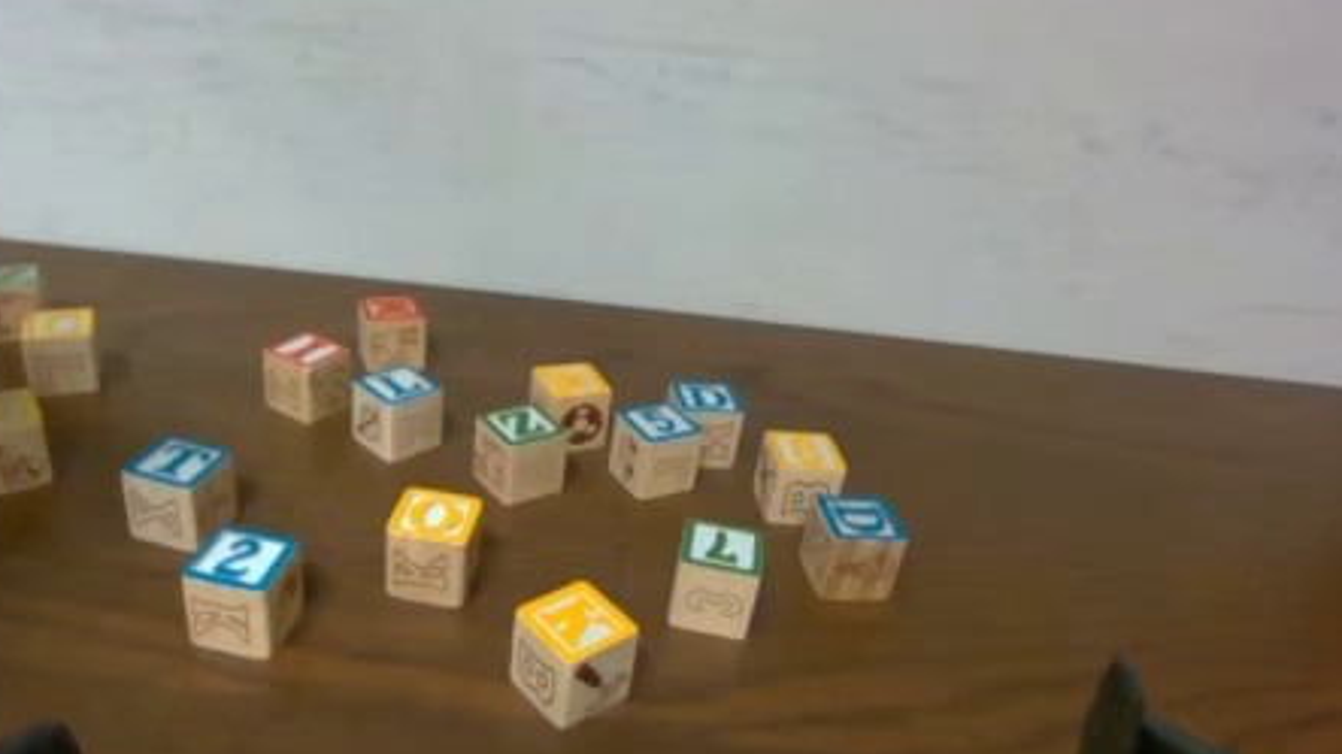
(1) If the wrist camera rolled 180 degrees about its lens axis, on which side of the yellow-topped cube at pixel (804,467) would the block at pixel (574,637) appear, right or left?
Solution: right
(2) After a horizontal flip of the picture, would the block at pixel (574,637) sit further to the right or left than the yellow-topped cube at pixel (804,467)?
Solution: right
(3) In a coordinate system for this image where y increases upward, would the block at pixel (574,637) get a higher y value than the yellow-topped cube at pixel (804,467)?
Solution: no
